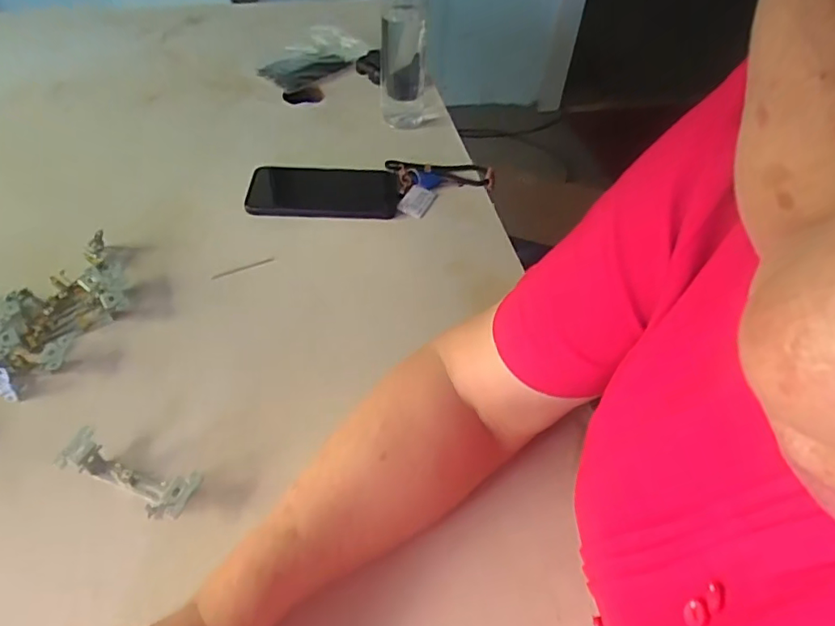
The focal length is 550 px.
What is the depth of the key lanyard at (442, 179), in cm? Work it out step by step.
Edges: (385, 168), (494, 173)
Actual size ≈ 12.8 cm
Apparent size = √((494 − 385)² + (173 − 168)²) = 109 px
Depth = focal length × actual size / apparent size = 550 × 12.8 / 109 = 64.6 cm
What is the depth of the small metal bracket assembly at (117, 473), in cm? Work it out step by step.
Edges: (63, 449), (188, 500)
Actual size ≈ 9.5 cm
Apparent size = √((188 − 63)² + (500 − 449)²) = 135 px
Depth = focal length × actual size / apparent size = 550 × 9.5 / 135 = 38.7 cm
